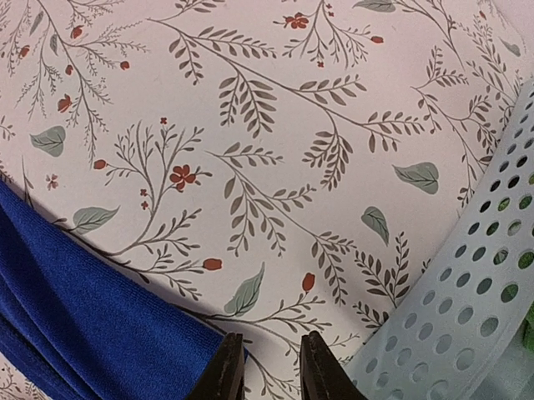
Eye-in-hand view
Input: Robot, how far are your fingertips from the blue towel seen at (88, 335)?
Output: around 5 in
